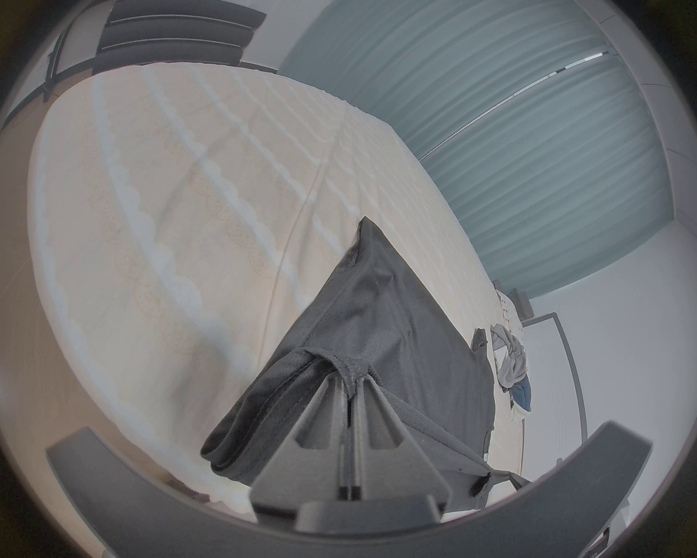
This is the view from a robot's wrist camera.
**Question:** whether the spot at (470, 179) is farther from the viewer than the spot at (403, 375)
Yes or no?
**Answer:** yes

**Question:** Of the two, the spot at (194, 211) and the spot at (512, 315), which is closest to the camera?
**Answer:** Between the spot at (194, 211) and the spot at (512, 315), the lens is nearest to the spot at (194, 211).

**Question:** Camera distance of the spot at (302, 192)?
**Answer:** The spot at (302, 192) lies at roughly 19.9 centimetres from the camera.

